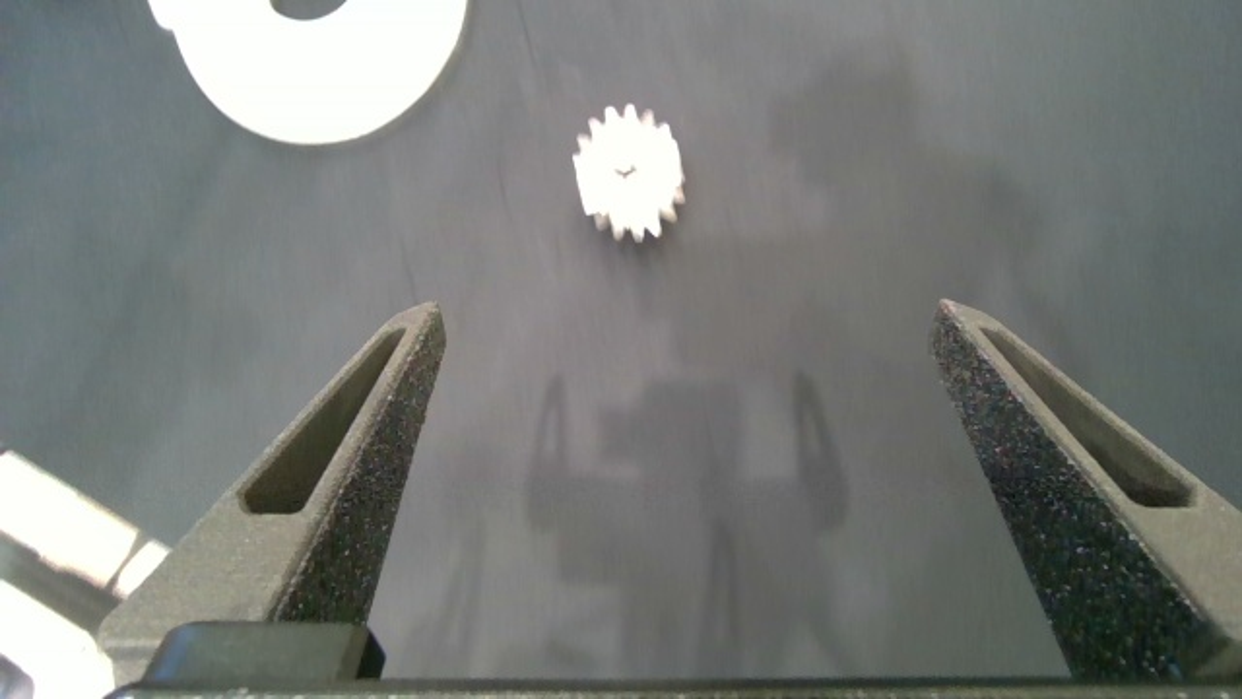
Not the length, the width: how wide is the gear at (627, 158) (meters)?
0.043 meters
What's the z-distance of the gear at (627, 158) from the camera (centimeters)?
26.3 centimeters
